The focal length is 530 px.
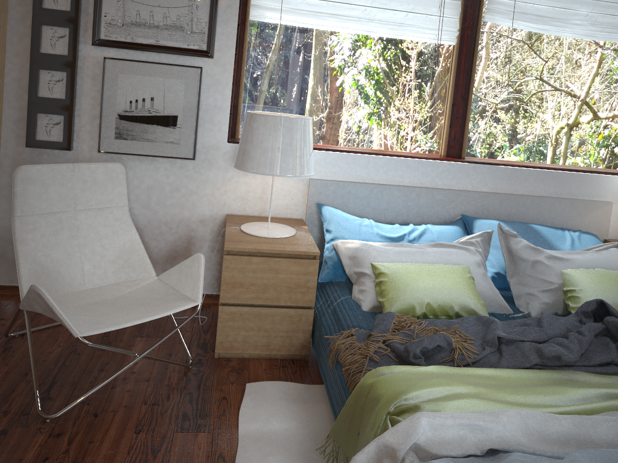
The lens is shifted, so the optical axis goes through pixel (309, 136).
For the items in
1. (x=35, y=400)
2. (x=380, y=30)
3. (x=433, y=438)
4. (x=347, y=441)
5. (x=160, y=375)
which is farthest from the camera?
(x=380, y=30)

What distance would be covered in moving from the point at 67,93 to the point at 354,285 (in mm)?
1741

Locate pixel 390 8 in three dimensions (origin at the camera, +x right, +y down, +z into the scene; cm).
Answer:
(47, -74, 305)

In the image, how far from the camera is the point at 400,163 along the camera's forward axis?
9.96 ft

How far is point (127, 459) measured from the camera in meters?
1.68

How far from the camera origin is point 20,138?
274cm

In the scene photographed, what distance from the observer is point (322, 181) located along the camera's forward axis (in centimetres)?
295

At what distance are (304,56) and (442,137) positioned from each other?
0.97 meters

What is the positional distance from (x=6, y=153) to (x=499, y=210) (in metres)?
2.74

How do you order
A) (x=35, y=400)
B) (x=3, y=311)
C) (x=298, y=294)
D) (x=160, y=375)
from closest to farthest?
(x=35, y=400), (x=160, y=375), (x=298, y=294), (x=3, y=311)

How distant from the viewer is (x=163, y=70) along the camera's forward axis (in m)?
2.77

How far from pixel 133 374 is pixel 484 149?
229cm

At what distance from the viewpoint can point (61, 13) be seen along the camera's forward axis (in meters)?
2.67

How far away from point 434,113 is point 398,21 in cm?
59

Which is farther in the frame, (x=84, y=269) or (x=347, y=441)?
(x=84, y=269)

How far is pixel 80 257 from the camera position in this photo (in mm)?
2314

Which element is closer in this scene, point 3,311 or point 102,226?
point 102,226

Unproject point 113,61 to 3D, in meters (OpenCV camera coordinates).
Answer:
(-1.02, -0.39, 2.73)

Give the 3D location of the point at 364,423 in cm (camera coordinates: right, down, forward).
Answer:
(17, 86, 157)

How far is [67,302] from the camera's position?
7.03ft

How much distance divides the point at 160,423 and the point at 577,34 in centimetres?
304

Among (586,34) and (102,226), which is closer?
(102,226)

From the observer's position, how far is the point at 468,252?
2574 millimetres
